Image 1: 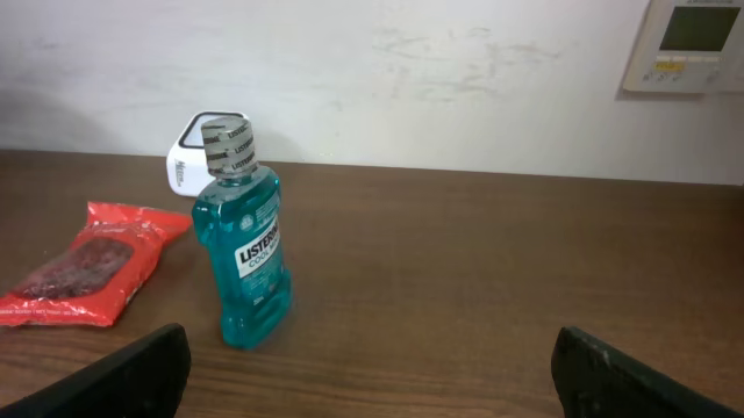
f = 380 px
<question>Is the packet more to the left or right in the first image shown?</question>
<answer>left</answer>
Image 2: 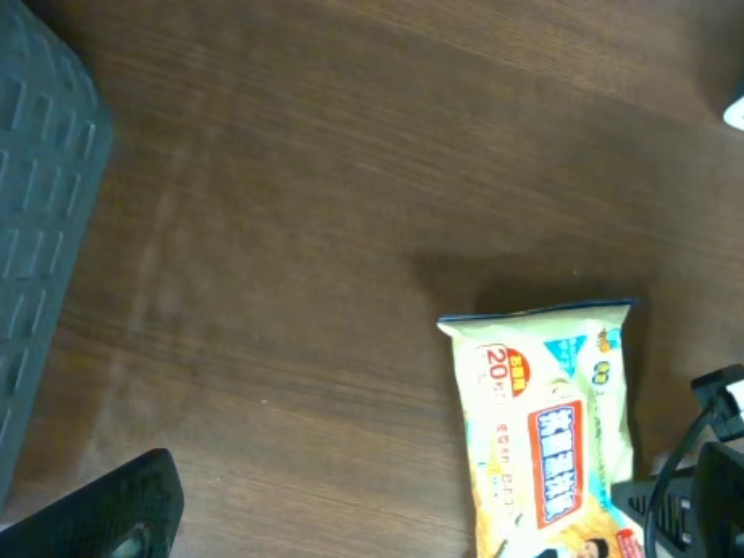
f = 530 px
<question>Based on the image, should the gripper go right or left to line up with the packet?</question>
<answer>right</answer>
